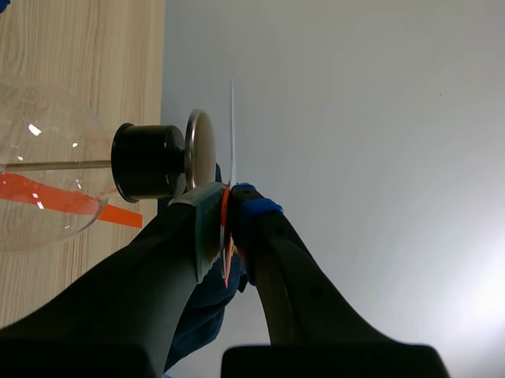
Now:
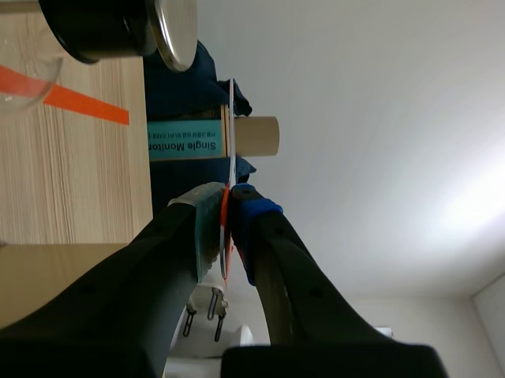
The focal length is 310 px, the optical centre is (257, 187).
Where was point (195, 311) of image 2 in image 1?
out of view
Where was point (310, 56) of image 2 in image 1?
[306, 161]
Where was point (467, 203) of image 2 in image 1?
[477, 301]
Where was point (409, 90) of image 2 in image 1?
[400, 190]
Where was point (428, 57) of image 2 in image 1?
[413, 161]
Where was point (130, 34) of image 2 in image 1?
[169, 186]
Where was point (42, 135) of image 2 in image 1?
[69, 241]
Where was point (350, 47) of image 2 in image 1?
[342, 154]
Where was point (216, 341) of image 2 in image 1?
out of view
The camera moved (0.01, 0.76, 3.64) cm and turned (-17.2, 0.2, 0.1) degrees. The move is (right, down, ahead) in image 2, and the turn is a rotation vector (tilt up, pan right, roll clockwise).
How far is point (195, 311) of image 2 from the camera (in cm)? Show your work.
Same point in image 1: out of view, so can't triangulate
Depth ≈ 237.3 cm
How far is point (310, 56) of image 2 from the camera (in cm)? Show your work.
Same point in image 1: (306, 161)
Lens distortion: small
Corrected for the turn = (306, 161) rotated by (17.2, -0.2, -0.1) degrees = (308, 62)
Shift in y = 62 − 56 = 6 px, too small to triangulate
Depth ≈ 94.7 cm
